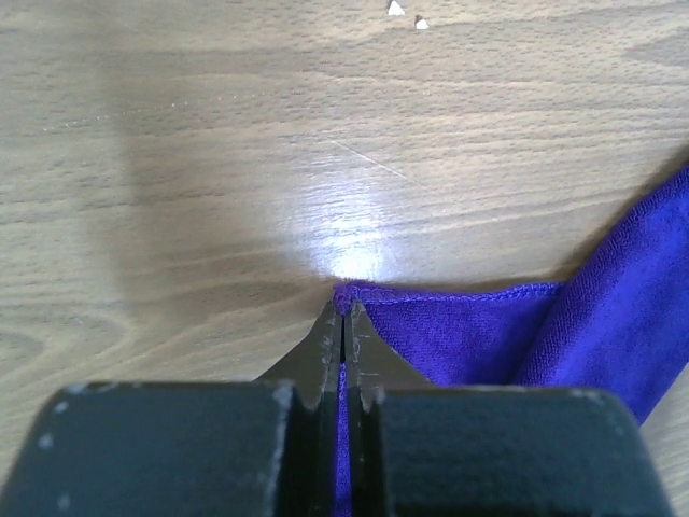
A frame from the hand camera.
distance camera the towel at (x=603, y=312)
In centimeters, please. 18.2
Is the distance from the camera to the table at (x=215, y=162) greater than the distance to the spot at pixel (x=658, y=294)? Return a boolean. false
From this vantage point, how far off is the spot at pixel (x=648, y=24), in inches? 6.8
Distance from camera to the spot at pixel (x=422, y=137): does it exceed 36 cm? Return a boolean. false
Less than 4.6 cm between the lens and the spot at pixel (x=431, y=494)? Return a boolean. true
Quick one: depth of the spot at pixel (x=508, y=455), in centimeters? 3.0
